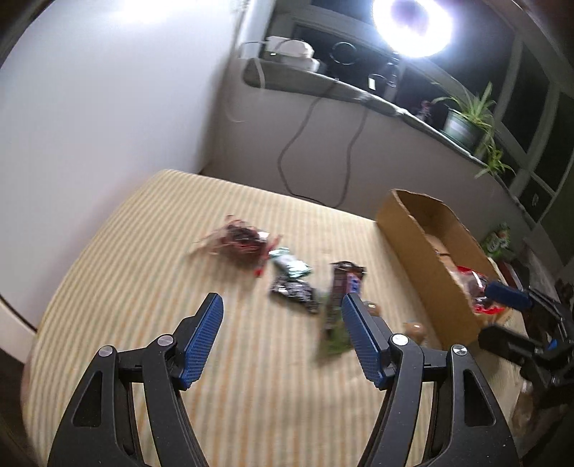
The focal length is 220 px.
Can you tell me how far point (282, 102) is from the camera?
48.9 centimetres

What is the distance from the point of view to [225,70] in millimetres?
431

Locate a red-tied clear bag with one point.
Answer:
[242, 240]

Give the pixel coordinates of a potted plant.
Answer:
(462, 122)

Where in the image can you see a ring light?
(413, 25)

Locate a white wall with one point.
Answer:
[107,107]

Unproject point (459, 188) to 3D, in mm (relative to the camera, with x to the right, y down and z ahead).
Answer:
(618, -178, 581)

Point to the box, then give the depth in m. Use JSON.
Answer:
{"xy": [423, 259], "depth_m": 0.241}

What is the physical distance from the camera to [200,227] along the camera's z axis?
0.236m

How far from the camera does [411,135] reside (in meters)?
0.505

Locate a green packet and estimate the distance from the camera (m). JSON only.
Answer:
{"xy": [290, 266], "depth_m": 0.221}

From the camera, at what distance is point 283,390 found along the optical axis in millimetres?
138

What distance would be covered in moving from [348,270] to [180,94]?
392 mm

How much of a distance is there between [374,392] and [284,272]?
14.6 cm

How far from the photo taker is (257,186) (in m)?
0.649

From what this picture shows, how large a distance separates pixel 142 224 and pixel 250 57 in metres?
0.507

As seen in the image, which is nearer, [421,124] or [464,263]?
[464,263]

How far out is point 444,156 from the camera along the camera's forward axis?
52.3cm

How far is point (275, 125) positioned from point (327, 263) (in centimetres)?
43.5

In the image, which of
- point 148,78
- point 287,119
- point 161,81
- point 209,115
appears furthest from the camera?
point 287,119

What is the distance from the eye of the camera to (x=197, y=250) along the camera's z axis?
0.213 m

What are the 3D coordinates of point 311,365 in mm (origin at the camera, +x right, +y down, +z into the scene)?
(23, 103, 159)

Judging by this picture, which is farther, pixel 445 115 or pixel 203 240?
pixel 445 115
